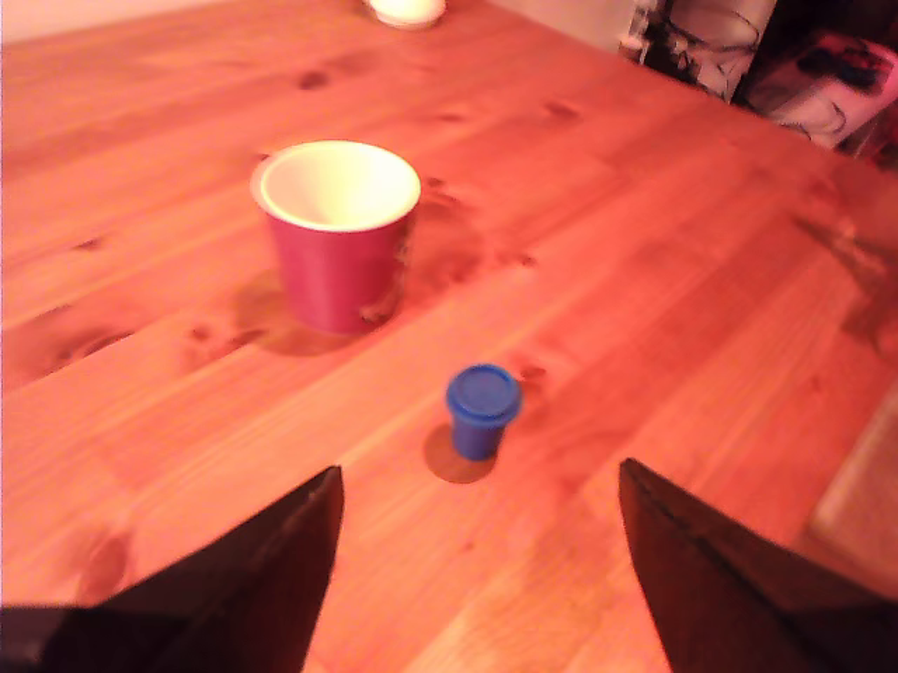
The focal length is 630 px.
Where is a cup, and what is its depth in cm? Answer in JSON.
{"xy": [338, 199], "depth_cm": 37.1}
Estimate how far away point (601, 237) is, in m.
0.46
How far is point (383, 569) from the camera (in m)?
0.27
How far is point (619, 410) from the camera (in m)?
0.34
